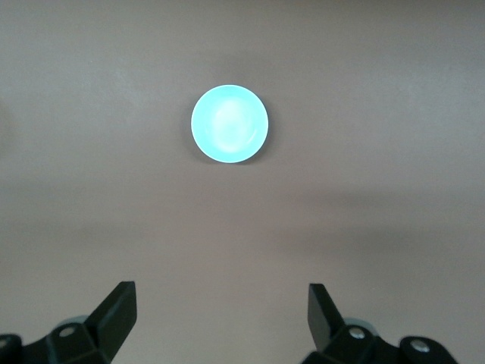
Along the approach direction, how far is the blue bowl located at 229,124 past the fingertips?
33.7 centimetres ahead.
